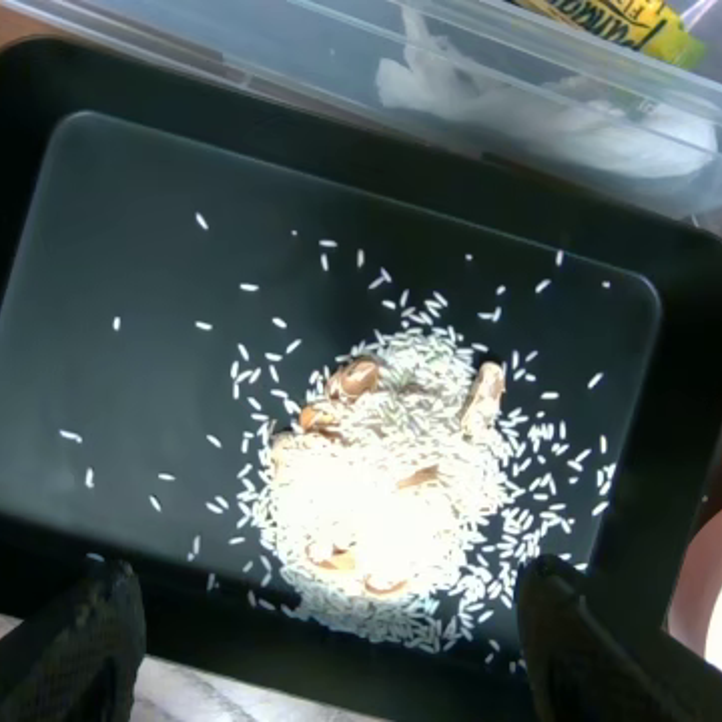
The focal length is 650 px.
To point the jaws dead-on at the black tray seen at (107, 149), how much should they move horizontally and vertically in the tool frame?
left by 8.2 centimeters, up by 3.6 centimeters
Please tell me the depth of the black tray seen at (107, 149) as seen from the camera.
around 24.8 centimeters
